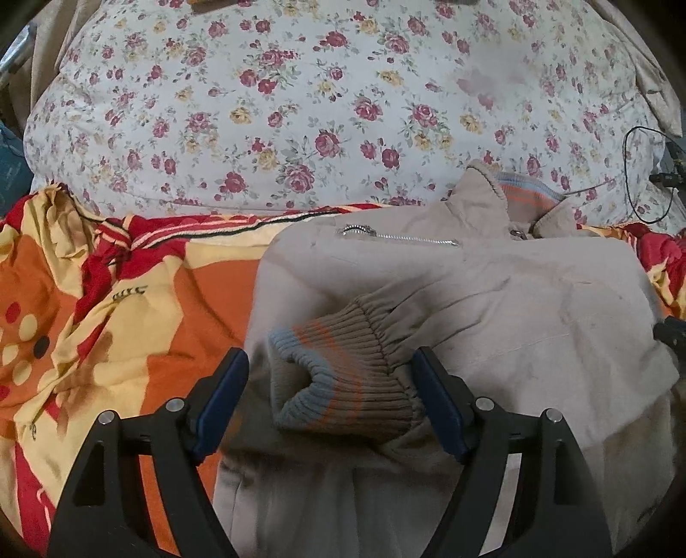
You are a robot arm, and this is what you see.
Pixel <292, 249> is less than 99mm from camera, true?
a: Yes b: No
b
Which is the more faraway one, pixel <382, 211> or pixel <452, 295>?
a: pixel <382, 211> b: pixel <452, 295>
a
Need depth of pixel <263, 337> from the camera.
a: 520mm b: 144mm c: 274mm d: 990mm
b
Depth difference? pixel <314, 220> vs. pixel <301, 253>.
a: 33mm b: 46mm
b
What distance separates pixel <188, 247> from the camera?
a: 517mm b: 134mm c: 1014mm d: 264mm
d
